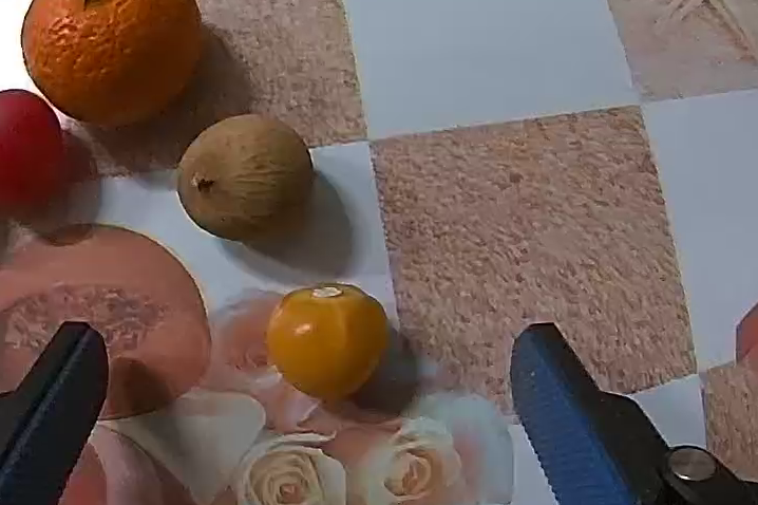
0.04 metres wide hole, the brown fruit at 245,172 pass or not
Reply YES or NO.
YES.
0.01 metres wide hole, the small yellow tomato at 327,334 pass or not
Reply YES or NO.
NO.
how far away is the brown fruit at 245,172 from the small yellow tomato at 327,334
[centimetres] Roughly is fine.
Approximately 3 centimetres.
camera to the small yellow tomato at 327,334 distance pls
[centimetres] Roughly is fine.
Approximately 11 centimetres.
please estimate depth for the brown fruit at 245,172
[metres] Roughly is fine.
Approximately 0.11 metres.
